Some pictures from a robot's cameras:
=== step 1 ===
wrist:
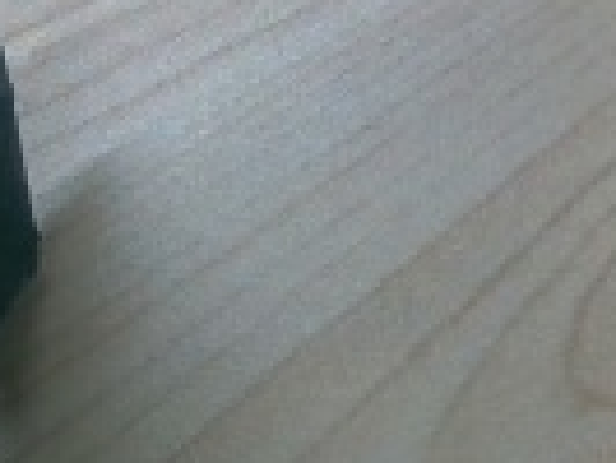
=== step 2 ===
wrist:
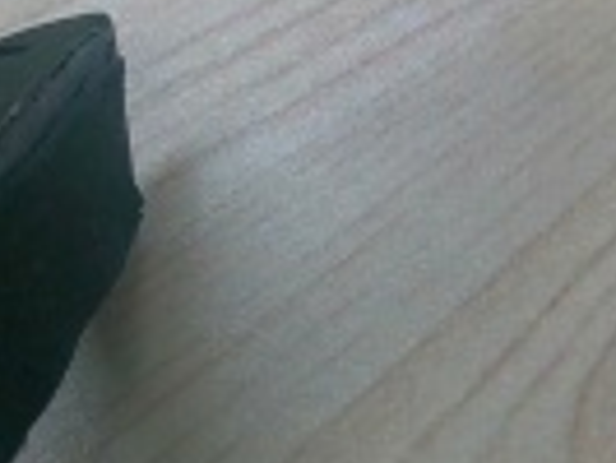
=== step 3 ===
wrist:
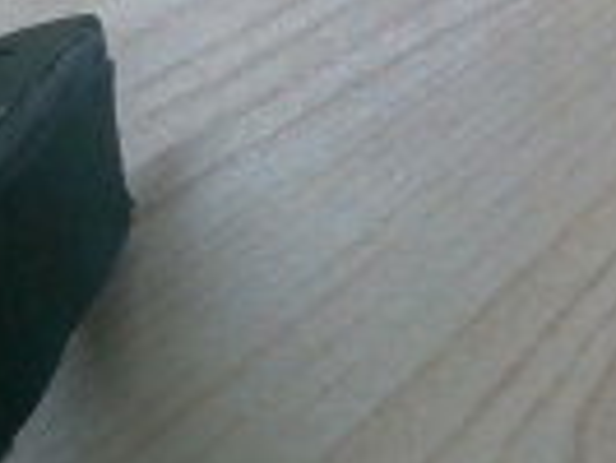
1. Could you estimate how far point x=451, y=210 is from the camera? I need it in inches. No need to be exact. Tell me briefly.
I'd estimate 4 inches.
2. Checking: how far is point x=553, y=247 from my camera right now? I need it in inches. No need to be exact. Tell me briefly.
Roughly 4 inches.
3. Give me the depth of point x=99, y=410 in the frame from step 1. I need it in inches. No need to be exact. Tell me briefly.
It's roughly 4 inches from the lens.
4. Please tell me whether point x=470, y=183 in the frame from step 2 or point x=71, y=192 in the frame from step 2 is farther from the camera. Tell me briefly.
Point x=470, y=183 in the frame from step 2 sits farther back.
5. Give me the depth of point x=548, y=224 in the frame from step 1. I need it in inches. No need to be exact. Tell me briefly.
About 4 inches from the camera.
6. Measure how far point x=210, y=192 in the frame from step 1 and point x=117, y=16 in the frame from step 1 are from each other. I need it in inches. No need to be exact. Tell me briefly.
I'd say 1 inch.
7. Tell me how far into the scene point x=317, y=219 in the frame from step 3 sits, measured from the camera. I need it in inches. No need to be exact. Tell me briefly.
It's roughly 4 inches from the lens.
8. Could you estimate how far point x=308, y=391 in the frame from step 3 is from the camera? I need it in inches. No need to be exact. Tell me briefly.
I'd estimate 4 inches.
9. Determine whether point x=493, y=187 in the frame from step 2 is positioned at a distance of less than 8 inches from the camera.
Yes.
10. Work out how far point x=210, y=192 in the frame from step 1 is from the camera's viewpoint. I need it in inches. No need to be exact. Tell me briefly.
4 inches, roughly.
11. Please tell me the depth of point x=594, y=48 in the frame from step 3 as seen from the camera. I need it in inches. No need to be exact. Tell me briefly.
About 4 inches from the camera.
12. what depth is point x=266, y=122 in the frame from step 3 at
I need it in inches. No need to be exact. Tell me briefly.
I'd say 4 inches.
